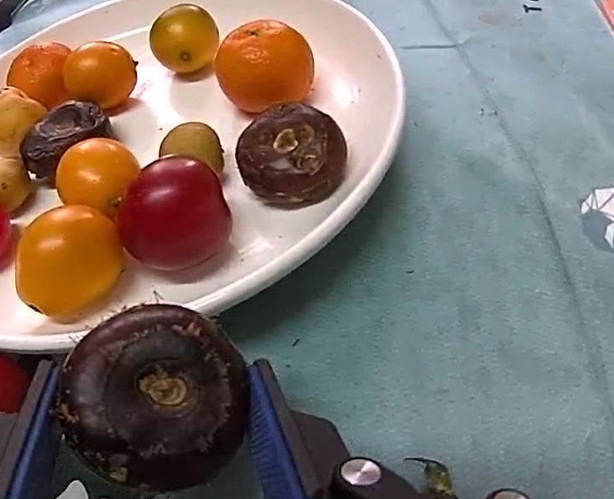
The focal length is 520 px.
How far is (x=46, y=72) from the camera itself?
9.63 inches

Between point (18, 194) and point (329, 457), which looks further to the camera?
point (18, 194)

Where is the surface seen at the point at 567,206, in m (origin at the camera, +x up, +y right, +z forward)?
(0.015, 0.103, 0.183)

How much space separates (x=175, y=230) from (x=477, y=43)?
0.20 m

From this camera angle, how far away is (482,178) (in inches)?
8.04

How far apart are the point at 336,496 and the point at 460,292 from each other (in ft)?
0.36

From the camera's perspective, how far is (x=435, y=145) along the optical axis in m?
0.22

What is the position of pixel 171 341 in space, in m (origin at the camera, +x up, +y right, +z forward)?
(-0.020, -0.029, 0.108)

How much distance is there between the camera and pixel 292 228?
191mm

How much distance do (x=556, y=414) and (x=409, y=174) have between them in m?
0.11

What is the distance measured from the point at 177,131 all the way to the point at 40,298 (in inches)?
3.42

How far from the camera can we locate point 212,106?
25.1cm

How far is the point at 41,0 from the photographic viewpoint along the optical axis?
41.3 cm

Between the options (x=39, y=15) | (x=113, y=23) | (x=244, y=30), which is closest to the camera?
(x=244, y=30)

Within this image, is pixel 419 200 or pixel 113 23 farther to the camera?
pixel 113 23

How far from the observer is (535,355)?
15.7 centimetres

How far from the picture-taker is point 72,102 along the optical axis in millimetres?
226
